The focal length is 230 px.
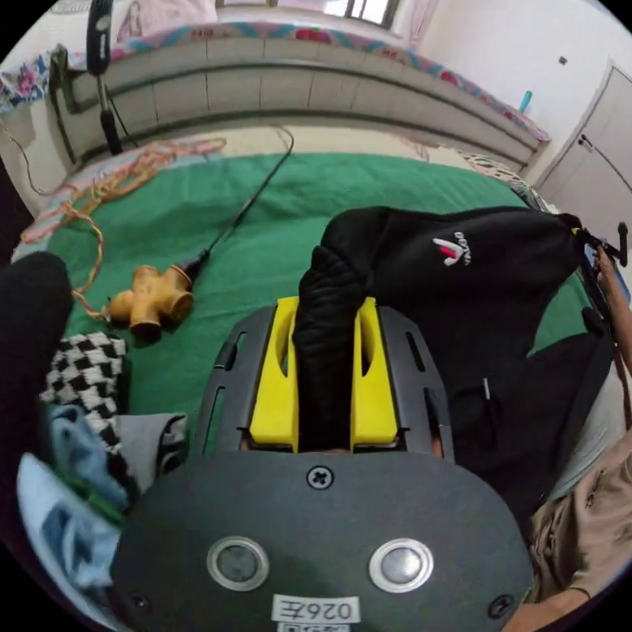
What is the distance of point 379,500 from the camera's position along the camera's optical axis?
4.3 cm

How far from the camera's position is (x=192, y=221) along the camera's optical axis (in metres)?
0.293

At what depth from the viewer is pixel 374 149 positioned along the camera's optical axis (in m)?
0.482

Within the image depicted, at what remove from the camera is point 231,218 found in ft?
1.001

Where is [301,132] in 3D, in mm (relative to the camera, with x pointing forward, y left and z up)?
(480, 45, 477)

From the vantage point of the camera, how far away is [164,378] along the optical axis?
0.675 feet

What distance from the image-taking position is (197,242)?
0.288m

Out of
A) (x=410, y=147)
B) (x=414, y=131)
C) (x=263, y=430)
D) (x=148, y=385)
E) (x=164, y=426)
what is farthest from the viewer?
(x=414, y=131)

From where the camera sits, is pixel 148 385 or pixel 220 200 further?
pixel 220 200

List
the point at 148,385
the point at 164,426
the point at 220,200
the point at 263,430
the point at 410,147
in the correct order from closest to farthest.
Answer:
1. the point at 263,430
2. the point at 164,426
3. the point at 148,385
4. the point at 220,200
5. the point at 410,147

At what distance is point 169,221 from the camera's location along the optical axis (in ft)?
0.937

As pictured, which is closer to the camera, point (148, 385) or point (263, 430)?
point (263, 430)

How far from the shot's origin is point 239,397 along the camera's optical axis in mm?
73

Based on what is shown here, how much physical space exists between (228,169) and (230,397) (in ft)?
1.355

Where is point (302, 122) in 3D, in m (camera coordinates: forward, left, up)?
(0.795, 0.074, 0.860)

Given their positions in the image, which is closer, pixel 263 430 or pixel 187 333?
pixel 263 430

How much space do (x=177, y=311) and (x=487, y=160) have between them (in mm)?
1280

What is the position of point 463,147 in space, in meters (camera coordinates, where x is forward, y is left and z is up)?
(1.096, -1.011, 1.154)

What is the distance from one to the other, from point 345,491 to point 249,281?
25.3cm

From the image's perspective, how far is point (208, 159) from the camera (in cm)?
37.9

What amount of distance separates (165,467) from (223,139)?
62.1 cm

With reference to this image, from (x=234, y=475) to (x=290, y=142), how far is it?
0.586 meters

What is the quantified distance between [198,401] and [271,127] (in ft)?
2.119
